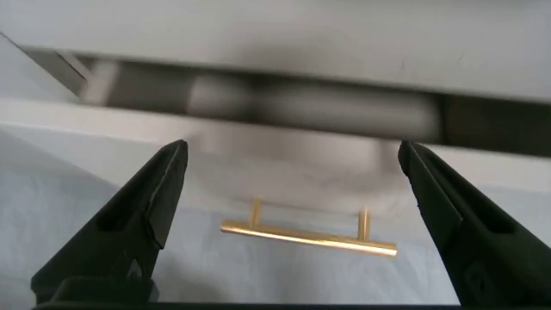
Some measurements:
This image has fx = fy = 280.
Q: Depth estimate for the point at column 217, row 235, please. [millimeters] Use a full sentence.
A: From where the picture was taken, the point at column 217, row 235 is about 630mm away.
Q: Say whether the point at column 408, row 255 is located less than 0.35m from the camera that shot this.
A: Nope
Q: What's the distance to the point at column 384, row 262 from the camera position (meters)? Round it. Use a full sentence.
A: The point at column 384, row 262 is at a depth of 0.60m.
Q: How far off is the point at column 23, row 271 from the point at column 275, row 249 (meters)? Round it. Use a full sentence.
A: The distance of the point at column 275, row 249 from the point at column 23, row 271 is about 0.57m.
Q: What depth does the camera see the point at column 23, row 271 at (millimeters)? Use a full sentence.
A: From where the picture was taken, the point at column 23, row 271 is about 627mm away.
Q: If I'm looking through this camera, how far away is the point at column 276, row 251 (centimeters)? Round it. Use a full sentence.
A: In this image, the depth of the point at column 276, row 251 is roughly 62cm.
